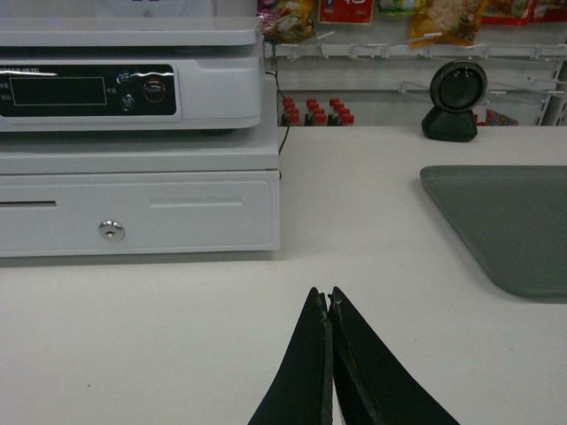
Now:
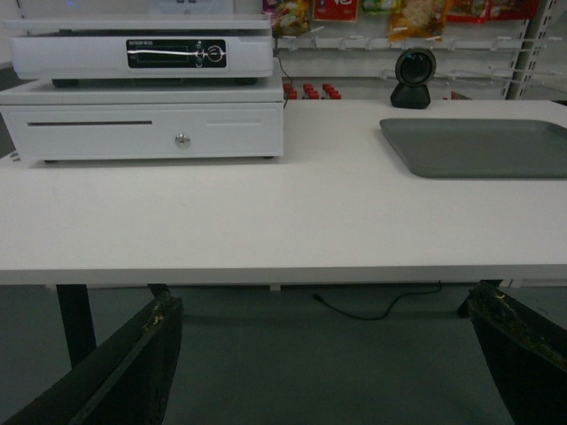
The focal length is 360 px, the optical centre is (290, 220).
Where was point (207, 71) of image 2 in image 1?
[143, 120]
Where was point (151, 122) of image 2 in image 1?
[54, 203]
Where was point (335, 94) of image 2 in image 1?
[346, 114]
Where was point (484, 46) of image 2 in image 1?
[523, 53]
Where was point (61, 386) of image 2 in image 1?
on the gripper
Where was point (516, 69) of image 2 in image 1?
[559, 81]
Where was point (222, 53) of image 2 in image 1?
[168, 89]
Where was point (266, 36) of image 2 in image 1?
[249, 57]
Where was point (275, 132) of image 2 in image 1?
[267, 216]
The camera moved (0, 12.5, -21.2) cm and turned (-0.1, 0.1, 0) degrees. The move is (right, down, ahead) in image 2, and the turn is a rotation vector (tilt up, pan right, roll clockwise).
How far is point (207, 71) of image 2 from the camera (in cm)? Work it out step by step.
Same point in image 1: (143, 120)
Lens distortion: small
With the camera's turn undone = (143, 120) rotated by (0.1, -0.1, 0) degrees = (142, 119)
Shift in x = 142 - 207 = -65 px
Pixels from centre = 142 - 290 = -148 px
Depth = (focal length * move right - pixels from centre * move ahead) / shift = (360 * 0 - (-148) * (-21.2)) / (-65) = (0 - 3137.6) / (-65) = -3137.6 / (-65) = 48.3 cm
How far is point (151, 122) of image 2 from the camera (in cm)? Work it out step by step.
Same point in image 1: (54, 203)
Lens distortion: small
With the camera's turn undone = (54, 203) rotated by (0.1, -0.1, 0) degrees = (53, 202)
Shift in x = 53 - 151 = -98 px
Pixels from centre = 53 - 290 = -237 px
Depth = (focal length * move right - pixels from centre * move ahead) / shift = (360 * 0 - (-237) * (-21.2)) / (-98) = (0 - 5024.4) / (-98) = -5024.4 / (-98) = 51.3 cm
